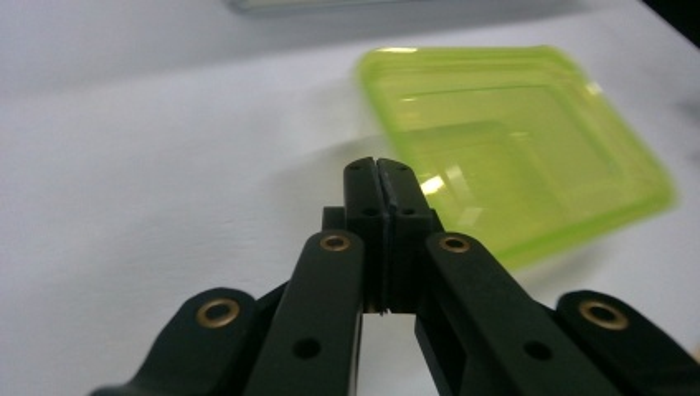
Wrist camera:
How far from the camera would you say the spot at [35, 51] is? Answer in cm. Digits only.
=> 16.8
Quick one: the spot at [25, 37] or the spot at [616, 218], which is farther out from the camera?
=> spot at [616, 218]
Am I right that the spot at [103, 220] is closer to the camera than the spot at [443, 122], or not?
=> yes
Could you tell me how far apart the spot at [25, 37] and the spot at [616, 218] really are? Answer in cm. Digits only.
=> 34.8
